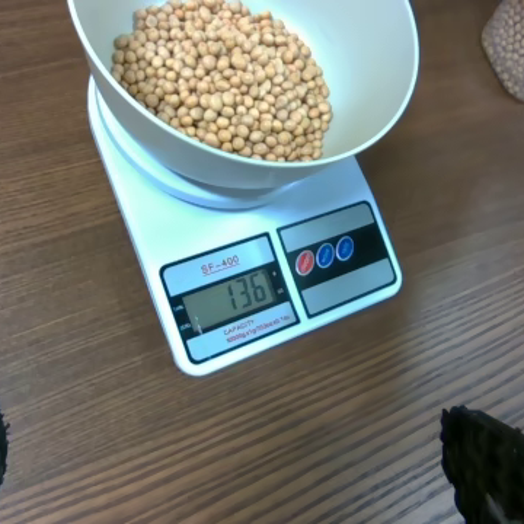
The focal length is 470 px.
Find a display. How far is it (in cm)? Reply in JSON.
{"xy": [242, 293], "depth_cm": 26.3}
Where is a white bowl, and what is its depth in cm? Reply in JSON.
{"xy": [358, 35], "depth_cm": 26.3}
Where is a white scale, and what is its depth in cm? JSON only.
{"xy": [268, 262], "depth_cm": 27.1}
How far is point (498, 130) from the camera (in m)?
0.38
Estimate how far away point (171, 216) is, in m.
0.26
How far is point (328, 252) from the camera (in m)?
0.28
